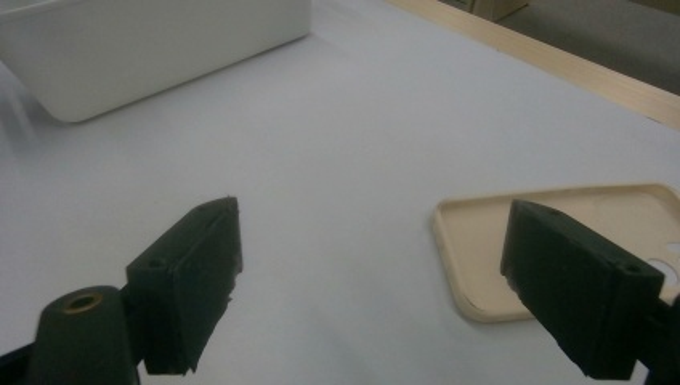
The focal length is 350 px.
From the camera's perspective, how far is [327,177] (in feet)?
0.84

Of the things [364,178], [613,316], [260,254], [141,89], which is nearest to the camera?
[613,316]

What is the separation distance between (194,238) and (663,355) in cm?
9.1

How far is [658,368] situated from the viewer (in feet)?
0.20

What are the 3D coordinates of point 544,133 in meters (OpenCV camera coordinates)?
(0.163, -0.046, 0.277)

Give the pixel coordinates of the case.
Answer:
[496, 241]

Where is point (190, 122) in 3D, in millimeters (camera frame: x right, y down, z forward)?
(-127, -59, 295)

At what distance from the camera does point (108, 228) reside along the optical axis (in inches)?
9.06

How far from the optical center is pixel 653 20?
1818 mm

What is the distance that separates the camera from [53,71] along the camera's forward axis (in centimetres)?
25.9

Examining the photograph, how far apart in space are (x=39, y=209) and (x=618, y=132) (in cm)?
43.6

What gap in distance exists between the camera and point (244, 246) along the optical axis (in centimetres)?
22.0

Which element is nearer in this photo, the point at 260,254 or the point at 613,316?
the point at 613,316

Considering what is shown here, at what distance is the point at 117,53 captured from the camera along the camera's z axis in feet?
0.90

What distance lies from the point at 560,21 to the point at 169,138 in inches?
86.95

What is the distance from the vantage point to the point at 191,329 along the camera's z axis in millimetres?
70

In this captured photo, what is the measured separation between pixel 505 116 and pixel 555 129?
0.128 ft

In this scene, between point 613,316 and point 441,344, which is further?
point 441,344
